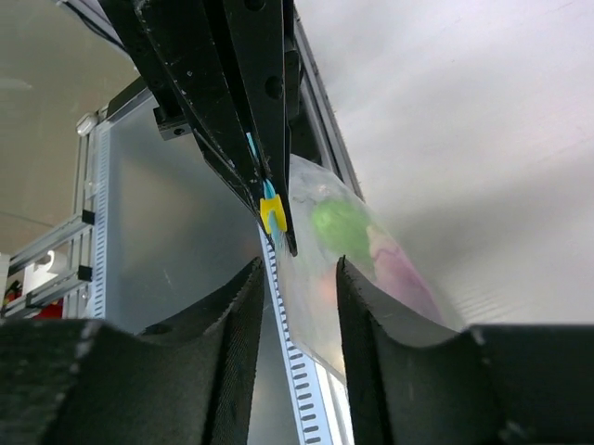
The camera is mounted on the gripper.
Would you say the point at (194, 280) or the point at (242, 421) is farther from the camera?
The point at (194, 280), it's more distant.
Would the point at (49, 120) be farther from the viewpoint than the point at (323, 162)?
Yes
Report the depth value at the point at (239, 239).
Roughly 0.533 meters.
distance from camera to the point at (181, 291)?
Close to 0.556 meters.
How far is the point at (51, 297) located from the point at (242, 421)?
About 0.758 meters, straight-line.
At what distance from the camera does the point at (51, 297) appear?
Roughly 0.690 meters.
